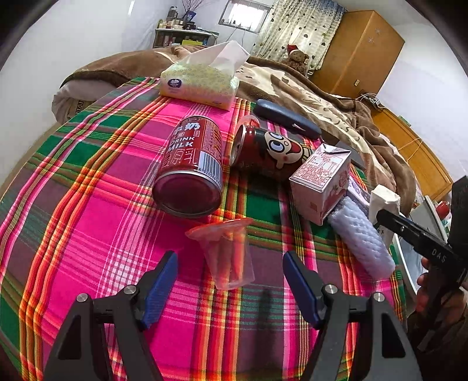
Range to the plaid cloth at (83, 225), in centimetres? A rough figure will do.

11 centimetres.

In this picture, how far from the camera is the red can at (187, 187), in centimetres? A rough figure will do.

12 centimetres.

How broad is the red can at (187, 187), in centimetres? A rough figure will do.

4 centimetres.

